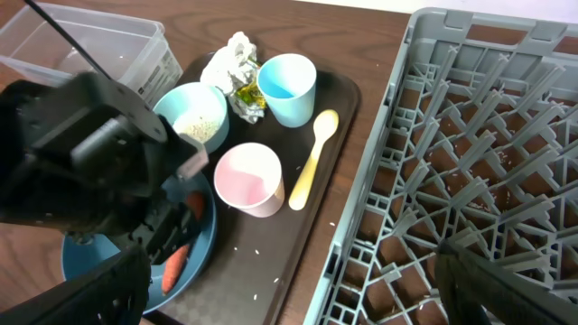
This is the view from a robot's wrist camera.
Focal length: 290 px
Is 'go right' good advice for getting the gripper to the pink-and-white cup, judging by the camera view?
no
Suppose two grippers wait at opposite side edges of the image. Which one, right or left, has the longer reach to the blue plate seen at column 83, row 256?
right
